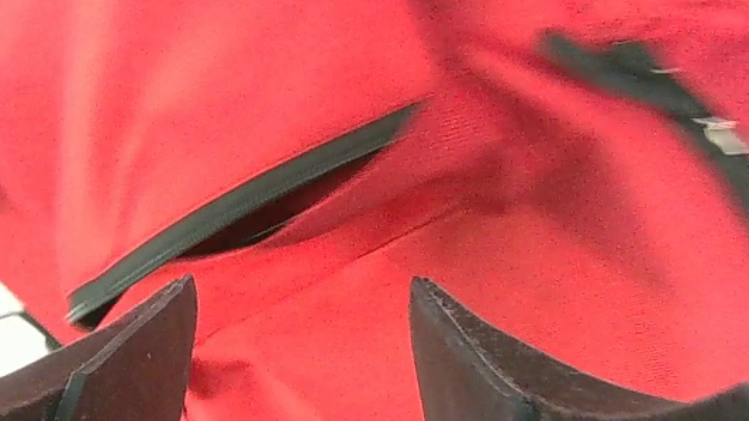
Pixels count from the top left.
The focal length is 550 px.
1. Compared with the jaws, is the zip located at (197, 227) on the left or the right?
left
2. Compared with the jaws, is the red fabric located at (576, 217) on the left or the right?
right
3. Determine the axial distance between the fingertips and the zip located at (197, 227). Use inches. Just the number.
1.2
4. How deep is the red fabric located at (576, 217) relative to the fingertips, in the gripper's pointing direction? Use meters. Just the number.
0.046
